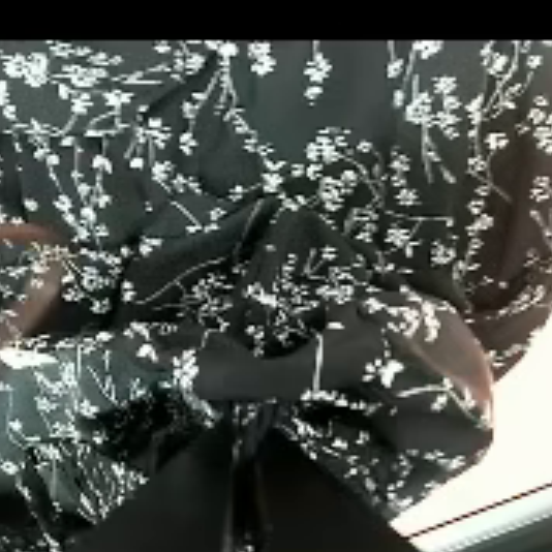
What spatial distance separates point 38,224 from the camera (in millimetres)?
303

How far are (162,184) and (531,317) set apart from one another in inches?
6.05

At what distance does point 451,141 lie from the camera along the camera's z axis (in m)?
0.273

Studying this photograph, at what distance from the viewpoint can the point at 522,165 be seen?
11.10 inches

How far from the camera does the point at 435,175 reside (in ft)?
0.900

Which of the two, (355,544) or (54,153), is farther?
(54,153)

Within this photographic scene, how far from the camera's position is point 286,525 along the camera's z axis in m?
0.115

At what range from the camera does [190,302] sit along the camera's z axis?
29.3 cm

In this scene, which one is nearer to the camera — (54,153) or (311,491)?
(311,491)

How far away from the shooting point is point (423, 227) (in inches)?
10.94

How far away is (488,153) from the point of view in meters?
0.282

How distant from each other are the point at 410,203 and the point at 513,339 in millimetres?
65

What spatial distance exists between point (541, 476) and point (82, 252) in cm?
21.8

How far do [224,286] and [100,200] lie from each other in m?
0.064

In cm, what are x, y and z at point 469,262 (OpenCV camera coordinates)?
(7.6, -0.5, 28.6)

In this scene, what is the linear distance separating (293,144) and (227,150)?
0.086ft

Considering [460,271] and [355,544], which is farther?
[460,271]

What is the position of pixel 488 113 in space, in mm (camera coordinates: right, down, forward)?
(78, -60, 277)

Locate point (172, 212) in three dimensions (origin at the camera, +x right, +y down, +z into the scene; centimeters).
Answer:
(-4.2, -2.6, 29.0)

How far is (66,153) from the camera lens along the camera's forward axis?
0.299 m
